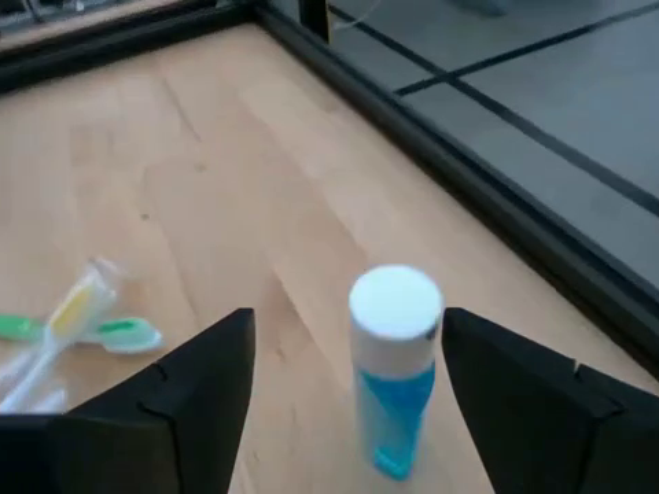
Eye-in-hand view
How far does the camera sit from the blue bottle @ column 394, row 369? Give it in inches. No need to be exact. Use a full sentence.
The blue bottle @ column 394, row 369 sits 4 inches from the camera.
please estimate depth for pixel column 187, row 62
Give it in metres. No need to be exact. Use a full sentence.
Looking through the camera, pixel column 187, row 62 is about 0.43 metres away.
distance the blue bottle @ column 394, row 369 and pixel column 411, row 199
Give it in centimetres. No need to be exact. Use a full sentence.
The actual distance between the blue bottle @ column 394, row 369 and pixel column 411, row 199 is close to 17 centimetres.
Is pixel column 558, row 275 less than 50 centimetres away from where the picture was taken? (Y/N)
Y.
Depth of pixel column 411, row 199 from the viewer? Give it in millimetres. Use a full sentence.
Relative to the camera, pixel column 411, row 199 sits at a depth of 268 millimetres.
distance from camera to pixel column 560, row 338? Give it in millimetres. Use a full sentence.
In this image, the depth of pixel column 560, row 338 is roughly 198 millimetres.
